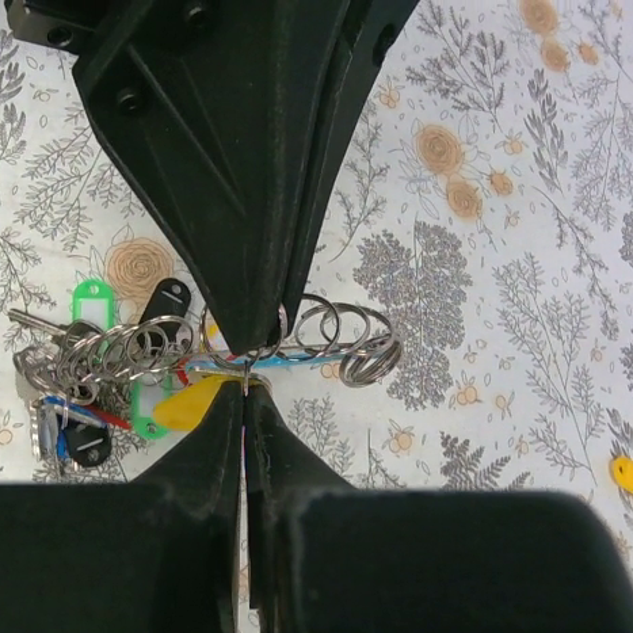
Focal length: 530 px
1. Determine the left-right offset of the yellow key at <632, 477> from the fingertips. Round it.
right by 27 cm
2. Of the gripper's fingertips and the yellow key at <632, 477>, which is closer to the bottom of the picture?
the yellow key at <632, 477>
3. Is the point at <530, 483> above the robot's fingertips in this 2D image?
no
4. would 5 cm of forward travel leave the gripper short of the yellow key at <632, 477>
yes
